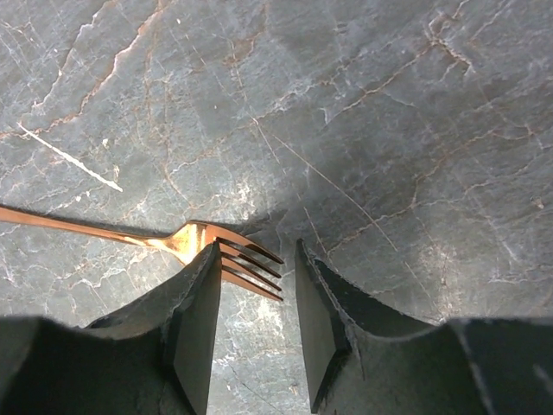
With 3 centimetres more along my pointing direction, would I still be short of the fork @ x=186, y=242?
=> no
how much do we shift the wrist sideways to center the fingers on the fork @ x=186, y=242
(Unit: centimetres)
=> Should be 3.3 centimetres left.
